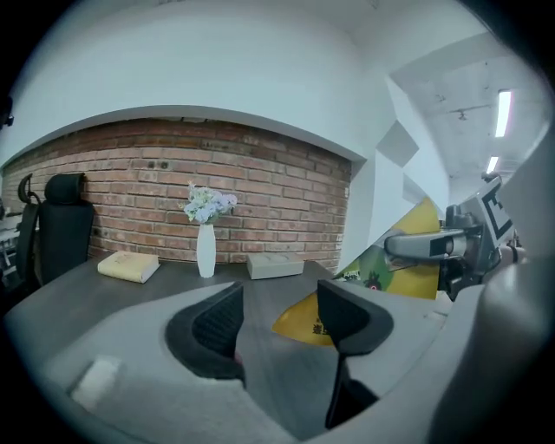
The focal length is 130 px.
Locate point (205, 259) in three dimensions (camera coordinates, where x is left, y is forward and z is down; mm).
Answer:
(284, 452, 156)

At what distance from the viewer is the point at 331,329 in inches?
2.69

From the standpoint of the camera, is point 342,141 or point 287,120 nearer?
point 287,120

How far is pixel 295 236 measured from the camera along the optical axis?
2.371 feet

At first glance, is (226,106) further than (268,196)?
No

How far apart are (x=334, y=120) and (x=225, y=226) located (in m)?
0.781

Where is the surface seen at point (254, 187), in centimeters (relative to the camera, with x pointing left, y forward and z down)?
(11.9, 62.0, -15.3)

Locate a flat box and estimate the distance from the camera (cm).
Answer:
(275, 264), 52.9 cm

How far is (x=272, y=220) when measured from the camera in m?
0.669

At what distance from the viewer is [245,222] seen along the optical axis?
0.625 metres

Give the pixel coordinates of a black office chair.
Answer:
[63,221]

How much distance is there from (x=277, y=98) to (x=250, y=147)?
263 mm

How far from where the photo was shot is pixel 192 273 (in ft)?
1.510

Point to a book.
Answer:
[127, 266]

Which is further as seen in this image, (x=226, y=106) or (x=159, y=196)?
(x=159, y=196)

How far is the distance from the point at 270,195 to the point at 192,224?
0.401 metres

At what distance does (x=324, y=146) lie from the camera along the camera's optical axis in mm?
634

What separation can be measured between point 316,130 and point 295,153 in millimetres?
170

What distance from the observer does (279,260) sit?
578 mm

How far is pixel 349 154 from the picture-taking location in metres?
0.673
